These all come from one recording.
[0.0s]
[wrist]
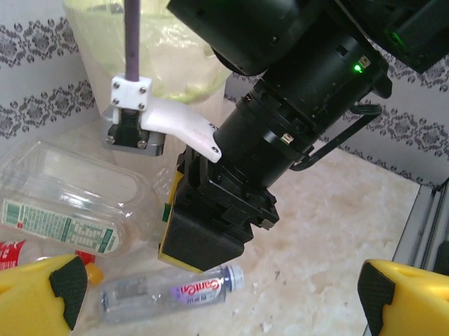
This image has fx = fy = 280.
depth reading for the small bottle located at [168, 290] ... 37.2 cm
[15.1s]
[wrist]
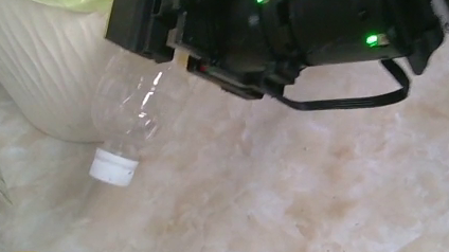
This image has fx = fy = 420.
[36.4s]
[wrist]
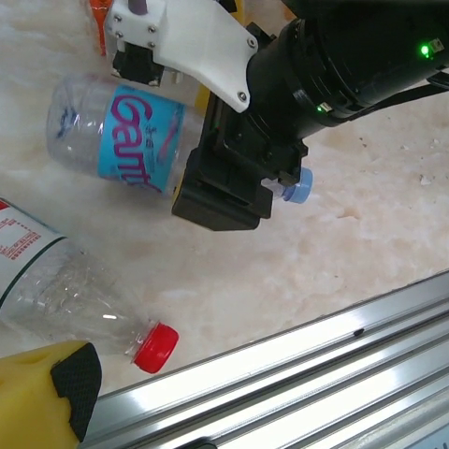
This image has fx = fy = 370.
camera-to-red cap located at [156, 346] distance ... 24.7 cm
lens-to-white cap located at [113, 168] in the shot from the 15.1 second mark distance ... 30.9 cm
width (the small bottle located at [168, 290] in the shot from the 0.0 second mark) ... 6.1 cm
